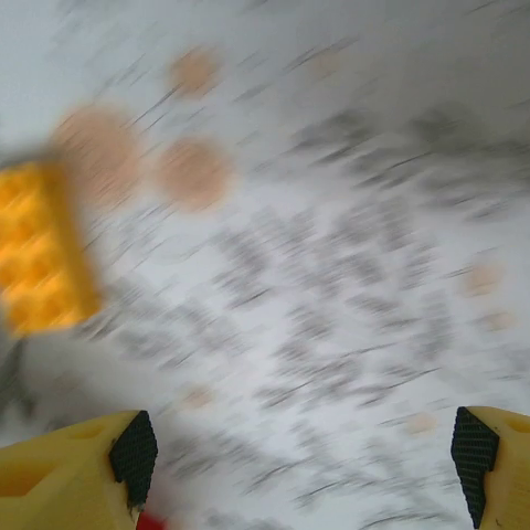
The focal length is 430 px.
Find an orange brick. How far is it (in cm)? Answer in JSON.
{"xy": [31, 248], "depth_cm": 16.5}
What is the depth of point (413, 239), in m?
0.167
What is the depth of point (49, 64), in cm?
17.0
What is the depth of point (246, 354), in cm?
18.6
